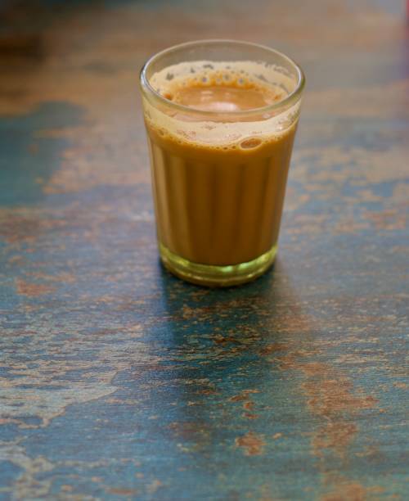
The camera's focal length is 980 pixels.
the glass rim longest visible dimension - 6.2 cm
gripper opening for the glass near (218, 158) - 5.5 cm
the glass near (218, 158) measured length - 9.8 cm
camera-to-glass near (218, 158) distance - 37.0 cm
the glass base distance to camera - 40.5 cm
